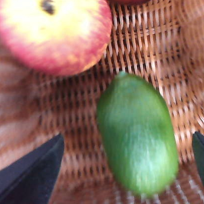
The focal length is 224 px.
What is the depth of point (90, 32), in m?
0.132
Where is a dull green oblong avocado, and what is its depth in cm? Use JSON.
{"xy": [138, 135], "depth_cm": 13.8}
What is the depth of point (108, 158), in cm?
15.4
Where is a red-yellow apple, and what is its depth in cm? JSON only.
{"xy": [51, 18], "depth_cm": 12.4}
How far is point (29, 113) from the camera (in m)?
0.178
